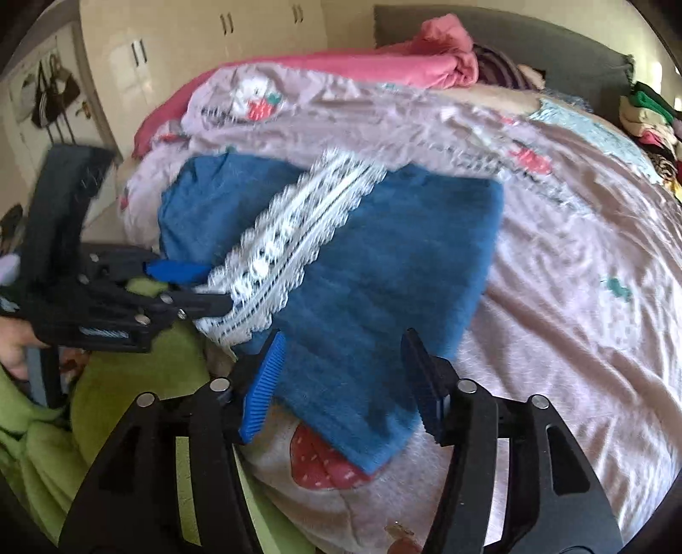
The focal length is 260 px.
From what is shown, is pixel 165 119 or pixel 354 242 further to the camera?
pixel 165 119

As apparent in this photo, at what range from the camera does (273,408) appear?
5.65 inches

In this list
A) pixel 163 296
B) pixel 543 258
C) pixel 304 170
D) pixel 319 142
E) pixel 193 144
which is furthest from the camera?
pixel 193 144

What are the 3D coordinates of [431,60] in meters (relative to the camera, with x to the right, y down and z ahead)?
(0.340, -0.798, 0.703)

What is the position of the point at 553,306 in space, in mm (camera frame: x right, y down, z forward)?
(140, 22, 130)

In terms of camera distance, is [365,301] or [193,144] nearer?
[365,301]

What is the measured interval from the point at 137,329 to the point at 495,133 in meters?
0.498

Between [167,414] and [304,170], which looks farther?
[304,170]

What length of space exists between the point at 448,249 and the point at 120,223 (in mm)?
555

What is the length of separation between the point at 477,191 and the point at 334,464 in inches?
8.40

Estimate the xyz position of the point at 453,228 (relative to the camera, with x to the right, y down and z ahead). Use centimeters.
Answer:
(7.7, -3.0, 16.6)

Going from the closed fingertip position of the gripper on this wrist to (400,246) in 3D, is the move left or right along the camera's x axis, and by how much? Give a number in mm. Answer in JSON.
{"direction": "right", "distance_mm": 38}

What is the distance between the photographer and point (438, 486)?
0.301ft

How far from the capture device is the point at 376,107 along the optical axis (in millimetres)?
429

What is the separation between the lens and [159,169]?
15.62 inches

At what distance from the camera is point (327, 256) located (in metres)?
0.178

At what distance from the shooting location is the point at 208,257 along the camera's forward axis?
0.210 metres

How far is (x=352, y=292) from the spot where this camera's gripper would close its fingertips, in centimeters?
4.1

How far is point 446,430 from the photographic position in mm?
63

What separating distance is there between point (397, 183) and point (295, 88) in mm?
501

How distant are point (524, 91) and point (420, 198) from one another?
4.656 ft

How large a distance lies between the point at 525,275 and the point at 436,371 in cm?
12.3

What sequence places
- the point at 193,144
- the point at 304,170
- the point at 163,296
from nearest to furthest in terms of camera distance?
the point at 163,296, the point at 304,170, the point at 193,144

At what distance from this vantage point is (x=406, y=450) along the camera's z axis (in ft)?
0.357

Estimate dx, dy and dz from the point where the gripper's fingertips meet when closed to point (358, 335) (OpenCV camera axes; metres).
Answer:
(0.009, -0.001, 0.017)

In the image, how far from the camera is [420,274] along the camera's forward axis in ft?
0.506

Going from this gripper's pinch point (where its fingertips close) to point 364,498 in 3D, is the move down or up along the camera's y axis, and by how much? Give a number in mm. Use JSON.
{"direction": "down", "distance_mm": 83}
